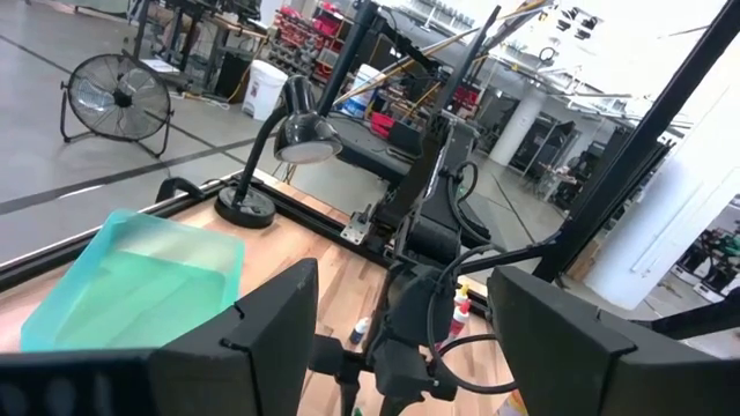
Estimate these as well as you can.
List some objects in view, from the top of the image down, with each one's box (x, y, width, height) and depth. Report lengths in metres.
red storage bin: [313, 16, 27, 21], 3.896 m
black floor fan: [60, 54, 113, 104], 2.330 m
white bucket: [242, 60, 46, 61], 3.744 m
white bucket: [341, 64, 44, 54], 1.491 m
black desk lamp: [215, 75, 127, 154], 0.677 m
red storage bin: [371, 112, 24, 27], 1.487 m
teal plastic bin: [21, 210, 224, 141], 0.528 m

